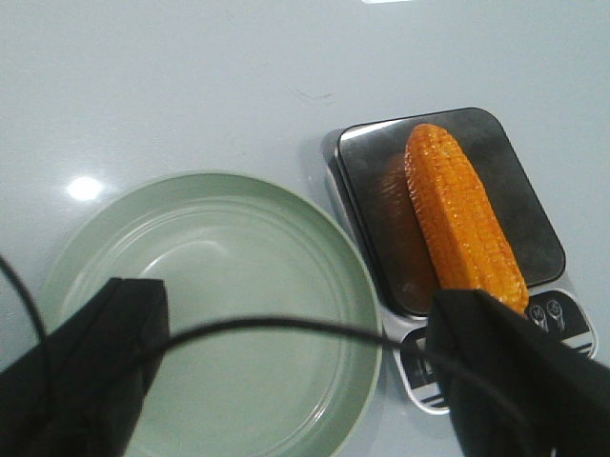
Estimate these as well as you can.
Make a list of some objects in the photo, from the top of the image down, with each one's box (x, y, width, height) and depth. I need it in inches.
digital kitchen scale: [328, 108, 269, 306], 12.7 in
orange toy corn: [405, 124, 123, 189], 10.8 in
green plate: [40, 173, 340, 284], 12.5 in

